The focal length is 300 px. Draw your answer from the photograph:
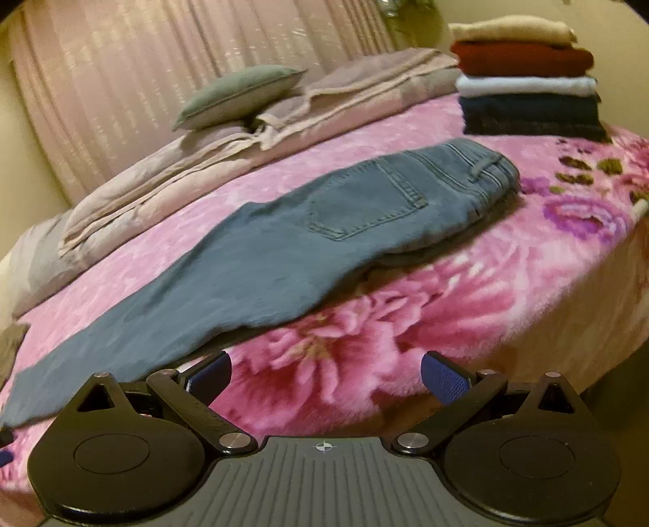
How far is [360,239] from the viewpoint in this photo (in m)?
0.290

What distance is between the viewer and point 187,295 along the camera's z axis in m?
0.344

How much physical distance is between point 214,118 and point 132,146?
129.9 centimetres

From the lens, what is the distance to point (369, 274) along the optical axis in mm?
273

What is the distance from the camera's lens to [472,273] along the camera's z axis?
22.8 centimetres

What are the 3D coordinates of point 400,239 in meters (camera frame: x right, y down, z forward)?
(0.065, -0.036, 0.250)

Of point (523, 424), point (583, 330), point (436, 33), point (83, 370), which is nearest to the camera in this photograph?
point (523, 424)

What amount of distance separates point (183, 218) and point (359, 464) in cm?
75.2

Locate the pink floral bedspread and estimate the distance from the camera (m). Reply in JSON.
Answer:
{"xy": [467, 308], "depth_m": 0.205}

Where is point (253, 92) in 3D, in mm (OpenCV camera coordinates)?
(-195, -527, 709)

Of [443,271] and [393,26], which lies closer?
[443,271]

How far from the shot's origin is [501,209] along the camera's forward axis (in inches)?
10.86

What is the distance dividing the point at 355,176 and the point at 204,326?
24.9 centimetres

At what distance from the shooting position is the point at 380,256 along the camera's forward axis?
25.1cm

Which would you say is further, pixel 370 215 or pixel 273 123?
pixel 273 123

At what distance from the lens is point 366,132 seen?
2.339 ft

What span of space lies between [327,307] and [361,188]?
0.531 ft

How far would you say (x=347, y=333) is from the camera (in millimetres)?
228
